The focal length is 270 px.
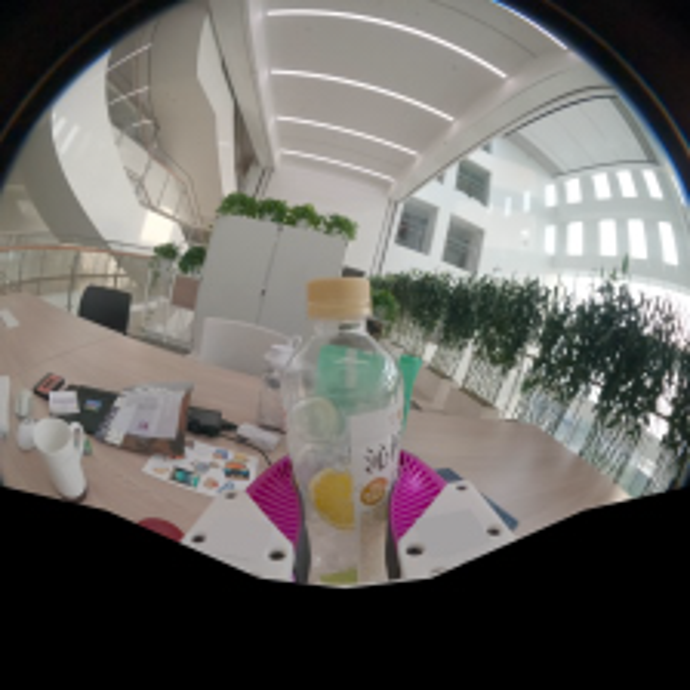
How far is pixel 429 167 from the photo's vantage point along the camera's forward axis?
5.643 m

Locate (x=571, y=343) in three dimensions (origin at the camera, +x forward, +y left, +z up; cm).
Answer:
(181.9, -209.6, 0.2)

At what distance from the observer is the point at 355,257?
797.3 cm

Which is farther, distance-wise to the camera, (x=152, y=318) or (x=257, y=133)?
(x=257, y=133)

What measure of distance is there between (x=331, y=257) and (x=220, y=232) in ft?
4.296

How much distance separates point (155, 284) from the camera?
9.079ft

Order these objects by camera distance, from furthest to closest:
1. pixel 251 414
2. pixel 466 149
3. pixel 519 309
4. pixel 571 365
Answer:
pixel 466 149 > pixel 519 309 > pixel 571 365 > pixel 251 414

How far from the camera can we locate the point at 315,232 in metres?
2.816

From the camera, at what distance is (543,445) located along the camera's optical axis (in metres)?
0.899

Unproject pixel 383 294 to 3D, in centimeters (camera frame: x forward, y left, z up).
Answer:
(318.5, -46.1, 59.5)

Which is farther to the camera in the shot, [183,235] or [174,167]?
[183,235]

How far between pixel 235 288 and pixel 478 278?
306.9cm

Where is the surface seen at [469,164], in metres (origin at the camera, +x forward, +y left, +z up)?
(5.229, -3.217, 4.618)

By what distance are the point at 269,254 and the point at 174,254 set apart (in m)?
1.257

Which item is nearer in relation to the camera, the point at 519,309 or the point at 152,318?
the point at 519,309

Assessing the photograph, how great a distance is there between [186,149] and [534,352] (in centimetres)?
665.5

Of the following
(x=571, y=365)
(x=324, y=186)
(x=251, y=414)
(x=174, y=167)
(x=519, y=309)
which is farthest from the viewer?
(x=324, y=186)

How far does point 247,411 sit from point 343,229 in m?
2.741

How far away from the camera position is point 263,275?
2.800m

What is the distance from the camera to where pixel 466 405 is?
2.734 metres

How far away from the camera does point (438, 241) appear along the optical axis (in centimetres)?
677.1

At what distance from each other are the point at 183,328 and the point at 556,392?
14.220 ft

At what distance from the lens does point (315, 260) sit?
2.870 metres
